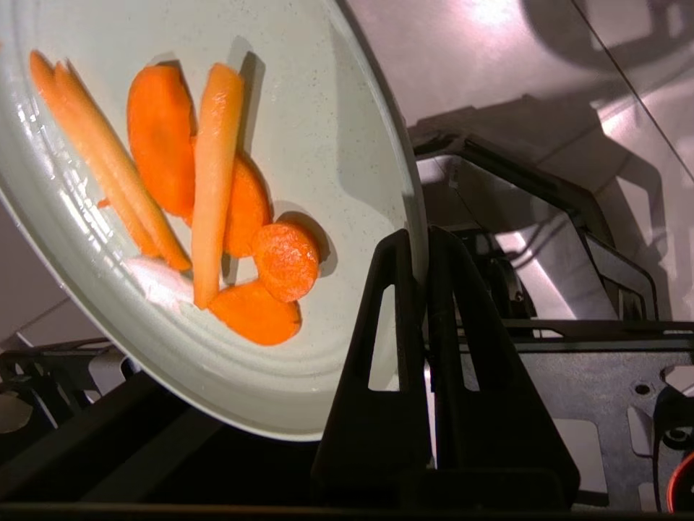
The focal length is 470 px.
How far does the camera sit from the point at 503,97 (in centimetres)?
71.7

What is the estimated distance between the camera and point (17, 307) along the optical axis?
93.1 cm

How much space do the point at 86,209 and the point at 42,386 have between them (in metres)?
0.467

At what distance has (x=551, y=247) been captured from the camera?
21.04 inches

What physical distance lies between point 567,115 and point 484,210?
27.4 centimetres

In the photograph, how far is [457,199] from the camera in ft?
1.828

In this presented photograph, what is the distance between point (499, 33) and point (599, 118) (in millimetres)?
197

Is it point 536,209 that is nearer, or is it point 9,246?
point 536,209

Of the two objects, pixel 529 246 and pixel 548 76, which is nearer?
pixel 529 246

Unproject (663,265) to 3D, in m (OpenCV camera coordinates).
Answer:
(0.534, 0.008, 0.740)

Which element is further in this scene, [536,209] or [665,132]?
[665,132]

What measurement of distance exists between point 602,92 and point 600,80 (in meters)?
0.017

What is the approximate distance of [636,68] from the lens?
0.619m

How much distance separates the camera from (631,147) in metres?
0.673

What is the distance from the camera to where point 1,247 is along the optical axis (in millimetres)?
956

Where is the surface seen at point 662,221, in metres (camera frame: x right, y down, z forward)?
(0.507, -0.062, 0.706)

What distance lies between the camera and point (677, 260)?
28.61 inches

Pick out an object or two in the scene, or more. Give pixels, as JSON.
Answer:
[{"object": "scraps", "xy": [205, 202]}]
